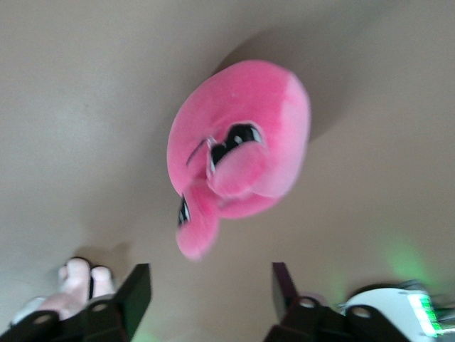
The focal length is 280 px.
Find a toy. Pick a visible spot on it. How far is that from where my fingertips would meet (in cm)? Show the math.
Where the fingertips would meet: at (211, 272), depth ~ 16.4 cm
Toy: at (242, 156), depth ~ 21.0 cm
Forward = object depth - fingertip depth = 21.0 - 16.4 = 4.6 cm
Right of the fingertips ~ 2.1 cm
Down from the fingertips ~ -7.2 cm
Total distance = sqrt(forward**2 + right**2 + down**2) = sqrt(4.6**2 + 2.1**2 + (-7.2)**2) = 8.8 cm
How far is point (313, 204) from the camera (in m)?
0.466
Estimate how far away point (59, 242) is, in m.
0.565
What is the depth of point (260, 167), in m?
0.214
